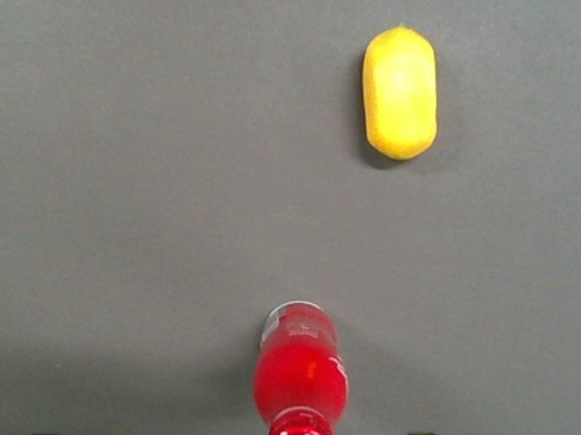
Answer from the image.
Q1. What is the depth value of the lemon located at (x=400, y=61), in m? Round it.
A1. The camera is separated from the lemon located at (x=400, y=61) by 0.36 metres.

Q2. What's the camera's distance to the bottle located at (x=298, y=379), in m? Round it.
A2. The depth of the bottle located at (x=298, y=379) is 0.29 metres.

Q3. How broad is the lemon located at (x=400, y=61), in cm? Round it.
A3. A grasp on the lemon located at (x=400, y=61) requires a jaw opening of about 4 centimetres.

